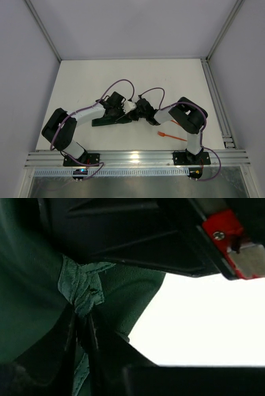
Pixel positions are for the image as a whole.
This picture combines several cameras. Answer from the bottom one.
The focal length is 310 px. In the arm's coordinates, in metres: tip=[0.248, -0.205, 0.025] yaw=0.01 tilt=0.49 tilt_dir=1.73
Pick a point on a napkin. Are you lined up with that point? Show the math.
Napkin: pixel (8, 296)
Going straight down, the gripper lands at: (83, 297)
Error right in the image: about -0.036 m
Error up in the image: about 0.005 m
Image right, in the arm's axes = (cos(yaw), sin(yaw)) = (cos(0.01), sin(0.01)) = (1.000, 0.010)
Image up, in the arm's axes = (-sin(yaw), cos(yaw)) = (-0.010, 1.000)
Move = error right * image right + error up * image up = -0.036 * (1.000, 0.010) + 0.005 * (-0.010, 1.000) = (-0.036, 0.005) m
Goal = tip + move = (0.248, -0.205) + (-0.036, 0.005) = (0.212, -0.200) m
Distance to move = sqrt((-0.036)^2 + 0.005^2) = 0.036 m
Lined up (within 0.02 m)? 0.036 >= 0.02, so no
